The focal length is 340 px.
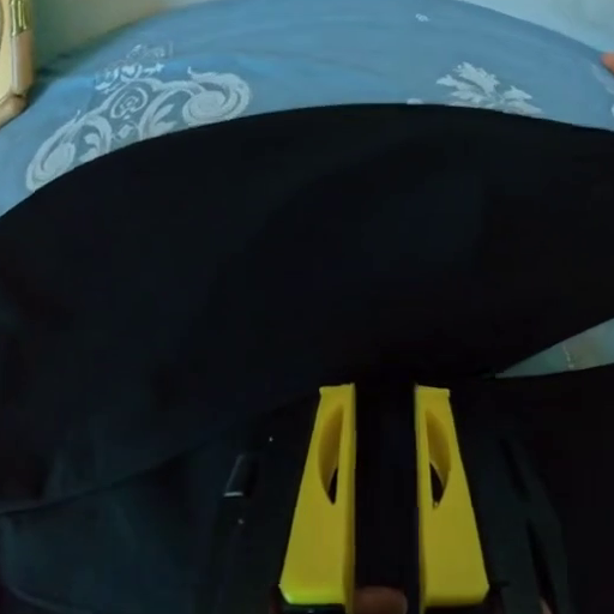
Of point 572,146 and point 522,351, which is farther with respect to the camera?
point 572,146

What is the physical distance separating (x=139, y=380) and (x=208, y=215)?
12.1 cm

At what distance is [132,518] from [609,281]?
0.411 metres

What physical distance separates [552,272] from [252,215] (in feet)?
0.765

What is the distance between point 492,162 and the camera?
0.269 meters

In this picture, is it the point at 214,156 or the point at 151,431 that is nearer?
the point at 151,431

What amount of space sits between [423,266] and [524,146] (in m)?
0.201

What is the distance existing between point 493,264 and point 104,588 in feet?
1.119

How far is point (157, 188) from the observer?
0.846ft

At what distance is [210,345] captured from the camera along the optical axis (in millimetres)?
208

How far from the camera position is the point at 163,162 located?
10.61 inches

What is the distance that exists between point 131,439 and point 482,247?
273 millimetres

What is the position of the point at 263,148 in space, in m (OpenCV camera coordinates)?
(-0.039, -0.130, 0.270)

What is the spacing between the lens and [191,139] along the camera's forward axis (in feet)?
0.917

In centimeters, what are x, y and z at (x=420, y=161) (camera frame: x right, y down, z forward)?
(8.6, -12.5, 26.3)

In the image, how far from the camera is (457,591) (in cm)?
4.4

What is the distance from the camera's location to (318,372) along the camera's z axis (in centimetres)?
20.0

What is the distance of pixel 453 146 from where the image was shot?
0.274m

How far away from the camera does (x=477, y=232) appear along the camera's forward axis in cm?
23.8

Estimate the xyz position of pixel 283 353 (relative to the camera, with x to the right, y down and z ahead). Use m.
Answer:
(-0.014, 0.027, 0.206)
